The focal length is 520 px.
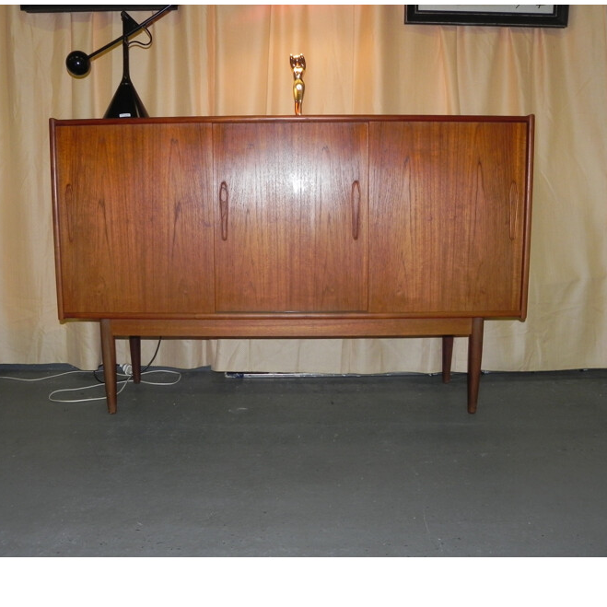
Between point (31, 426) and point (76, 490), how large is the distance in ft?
1.73

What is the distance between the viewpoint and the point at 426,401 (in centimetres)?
201

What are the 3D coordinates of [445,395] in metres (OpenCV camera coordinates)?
(0.55, 0.36, 2.07)

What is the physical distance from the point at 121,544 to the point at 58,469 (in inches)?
18.1

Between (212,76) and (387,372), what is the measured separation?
1461mm

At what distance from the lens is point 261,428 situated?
175 cm

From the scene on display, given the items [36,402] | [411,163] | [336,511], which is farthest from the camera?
[36,402]

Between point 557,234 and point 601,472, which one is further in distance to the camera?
point 557,234

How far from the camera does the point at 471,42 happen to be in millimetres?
2114

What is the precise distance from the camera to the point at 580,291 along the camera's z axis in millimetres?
2252

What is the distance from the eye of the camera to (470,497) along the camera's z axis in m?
1.33

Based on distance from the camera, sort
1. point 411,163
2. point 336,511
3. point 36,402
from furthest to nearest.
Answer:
point 36,402
point 411,163
point 336,511

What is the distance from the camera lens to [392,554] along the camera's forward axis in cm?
111

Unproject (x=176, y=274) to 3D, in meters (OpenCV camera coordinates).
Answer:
(-0.41, -0.09, 1.68)

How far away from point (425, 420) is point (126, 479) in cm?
98

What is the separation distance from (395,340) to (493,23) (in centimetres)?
135

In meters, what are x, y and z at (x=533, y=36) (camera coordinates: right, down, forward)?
(0.95, -1.11, 2.13)

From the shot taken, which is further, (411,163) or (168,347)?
(168,347)

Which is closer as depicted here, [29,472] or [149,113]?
[29,472]

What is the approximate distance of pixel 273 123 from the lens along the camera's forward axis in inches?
63.1

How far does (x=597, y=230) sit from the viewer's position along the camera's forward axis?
7.31 feet

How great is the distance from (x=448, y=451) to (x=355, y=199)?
818 millimetres

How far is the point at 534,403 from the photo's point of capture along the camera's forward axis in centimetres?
198
